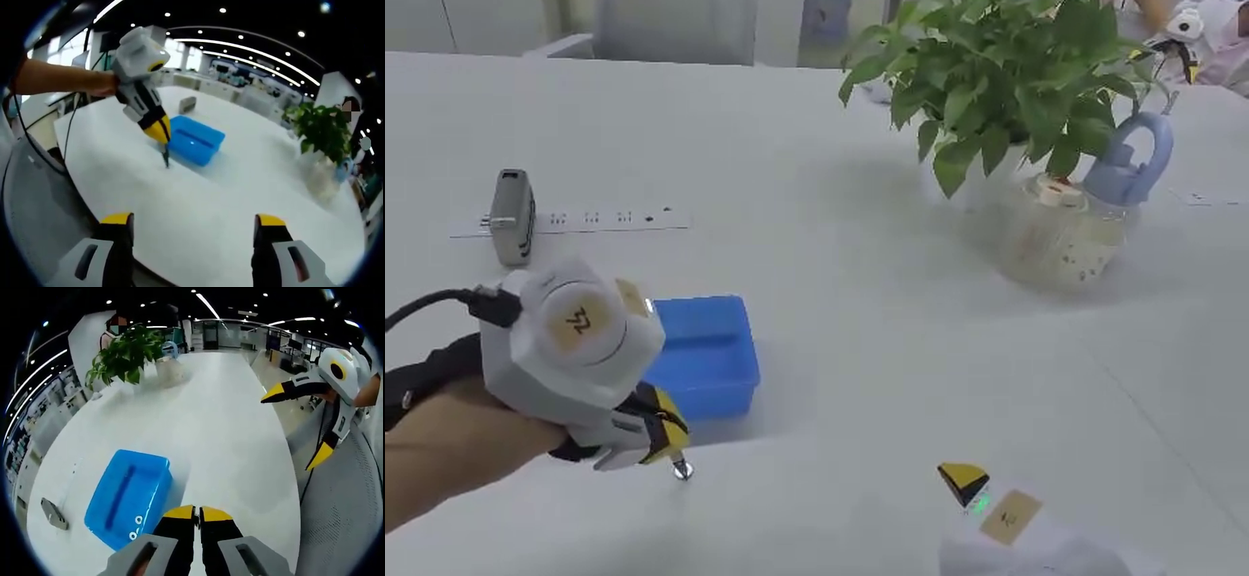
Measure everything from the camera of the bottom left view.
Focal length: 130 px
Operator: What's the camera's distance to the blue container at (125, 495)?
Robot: 0.206 metres
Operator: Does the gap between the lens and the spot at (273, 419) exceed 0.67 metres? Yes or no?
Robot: no
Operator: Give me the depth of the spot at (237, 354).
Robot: 1.073 metres
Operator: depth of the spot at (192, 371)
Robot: 0.642 metres
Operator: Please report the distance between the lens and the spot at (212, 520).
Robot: 0.078 metres
